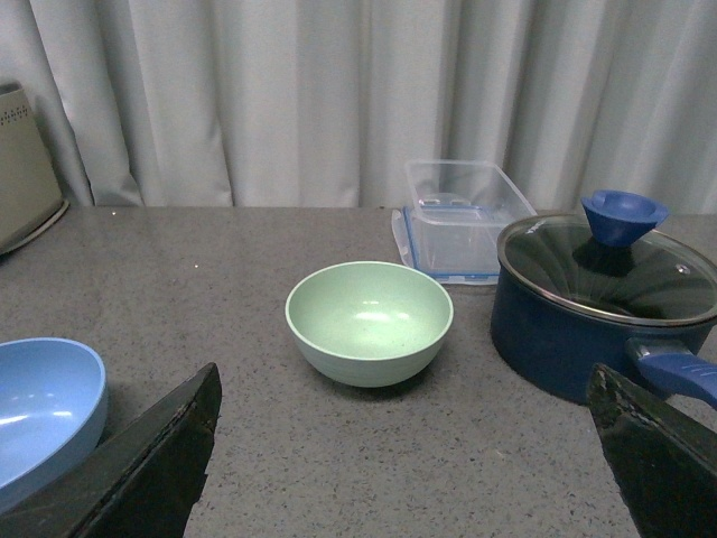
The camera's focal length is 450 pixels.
Can you confirm the blue bowl at (53, 380) lies to the right of the end effector? Write 1 for yes and 0 for no.

0

Would the hand remain short of the blue bowl at (53, 380) following a 7 centimetres forward move along its axis? Write 1 for yes and 0 for no.

1

Teleop question: on the wrist feed, do I drive up or down to aim at the blue bowl at (53, 380)?

Down

